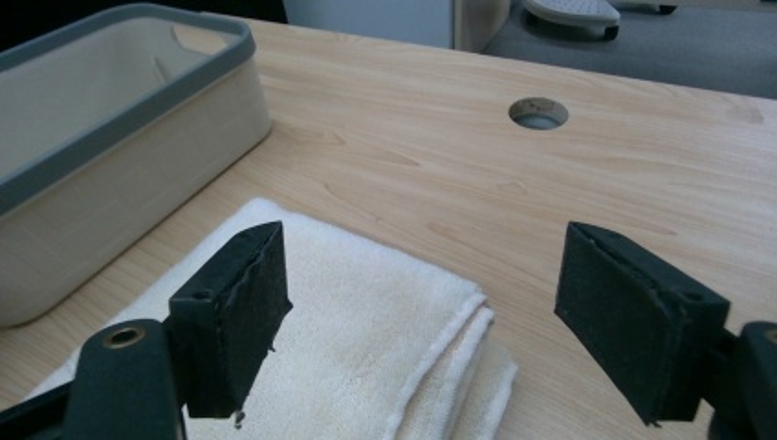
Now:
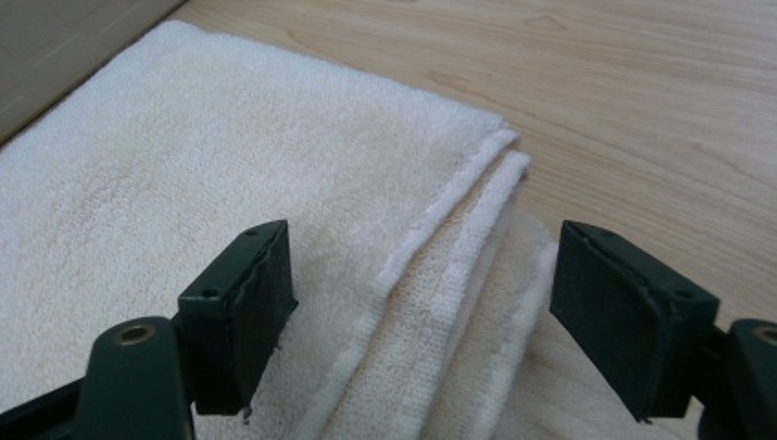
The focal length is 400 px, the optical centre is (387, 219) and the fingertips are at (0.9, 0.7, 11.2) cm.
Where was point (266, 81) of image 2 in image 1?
[328, 253]
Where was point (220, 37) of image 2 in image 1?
[296, 217]
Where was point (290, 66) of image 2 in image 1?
[343, 243]
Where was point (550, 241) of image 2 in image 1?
[511, 362]
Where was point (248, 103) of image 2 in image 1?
[315, 267]
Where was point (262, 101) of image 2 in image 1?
[325, 266]
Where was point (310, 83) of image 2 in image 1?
[356, 256]
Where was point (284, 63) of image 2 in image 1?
[339, 240]
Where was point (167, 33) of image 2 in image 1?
[258, 211]
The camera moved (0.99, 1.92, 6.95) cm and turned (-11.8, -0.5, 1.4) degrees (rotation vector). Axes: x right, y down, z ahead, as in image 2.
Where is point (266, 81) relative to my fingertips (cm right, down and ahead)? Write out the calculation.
Match in image 1: (328, 253)
Lens distortion: small
Corrected for the turn = (328, 253) rotated by (11.8, 0.5, -1.4) degrees = (331, 172)
Parallax in y = 172 − 81 = 91 px
Pixels from centre = 172 − 219 = -47 px
Depth = (focal length × move down − pixels from centre × move ahead) ÷ parallax = (400 × 1.92 − (-47) × 6.95) ÷ 91 = (768 − (-326.65)) ÷ 91 = 1094.65 ÷ 91 = 12.0 cm
Right of the camera = (x − centre x) × depth ÷ focal length = (266 − 387) × 12.0 ÷ 400 = -3.6 cm
Down from the camera = (y − centre y) × depth ÷ focal length = (81 − 219) × 12.0 ÷ 400 = -4.1 cm
From the fingertips = (right, down, depth) − fingertips = (-3.6, -4.1, 12.0) − (0.9, 0.7, 11.2) = (-4.5, -4.8, 0.8) cm
Between the fingers? no
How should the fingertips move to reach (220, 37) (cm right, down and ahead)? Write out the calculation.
Match in image 1: (296, 217)
Lens distortion: small
Corrected for the turn = (296, 217) rotated by (11.8, 0.5, -1.4) degrees = (297, 136)
Parallax in y = 136 − 37 = 99 px
Pixels from centre = 136 − 219 = -83 px
Depth = (focal length × move down − pixels from centre × move ahead) ÷ parallax = (400 × 1.92 − (-83) × 6.95) ÷ 99 = (768 − (-576.85)) ÷ 99 = 1344.85 ÷ 99 = 13.6 cm
Right of the camera = (x − centre x) × depth ÷ focal length = (220 − 387) × 13.6 ÷ 400 = -5.7 cm
Down from the camera = (y − centre y) × depth ÷ focal length = (37 − 219) × 13.6 ÷ 400 = -6.2 cm
From the fingertips = (right, down, depth) − fingertips = (-5.7, -6.2, 13.6) − (0.9, 0.7, 11.2) = (-6.6, -6.9, 2.4) cm
Between the fingers? no
